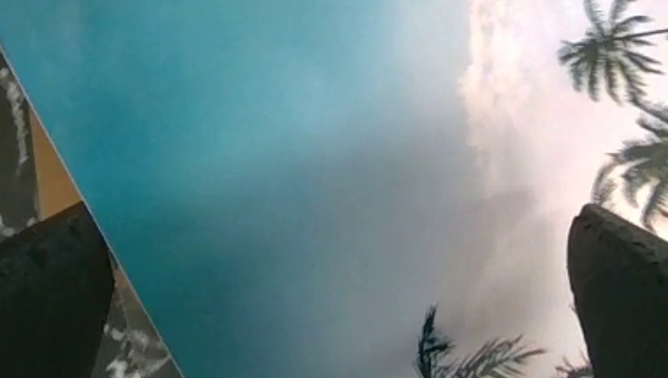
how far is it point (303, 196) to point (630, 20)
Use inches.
about 3.0 inches
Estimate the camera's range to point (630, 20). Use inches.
about 6.0 inches
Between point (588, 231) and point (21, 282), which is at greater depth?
point (588, 231)
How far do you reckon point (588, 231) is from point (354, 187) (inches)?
about 1.7 inches
